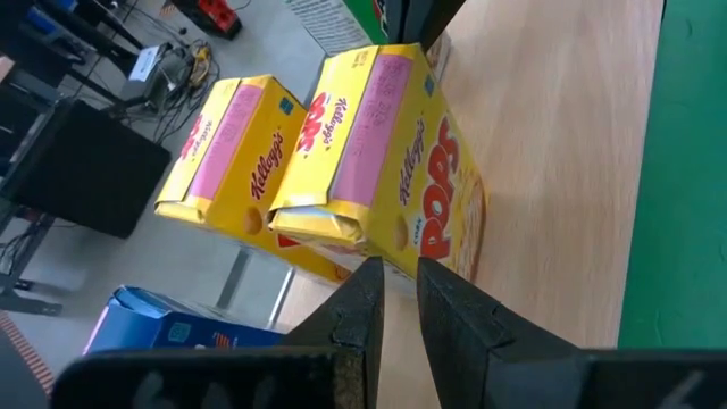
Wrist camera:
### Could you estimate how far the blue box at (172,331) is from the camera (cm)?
Somewhere near 13.4 cm.

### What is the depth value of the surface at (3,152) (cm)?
Somewhere near 231.4 cm.

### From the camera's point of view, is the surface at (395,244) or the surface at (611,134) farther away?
the surface at (611,134)

